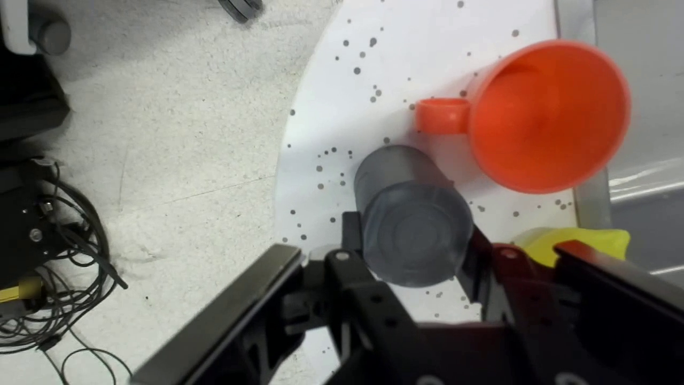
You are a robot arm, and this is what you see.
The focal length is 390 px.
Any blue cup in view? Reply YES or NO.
NO
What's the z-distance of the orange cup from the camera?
About 16.9 centimeters
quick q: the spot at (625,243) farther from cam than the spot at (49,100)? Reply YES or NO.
NO
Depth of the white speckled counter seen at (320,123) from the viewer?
About 19.3 centimeters
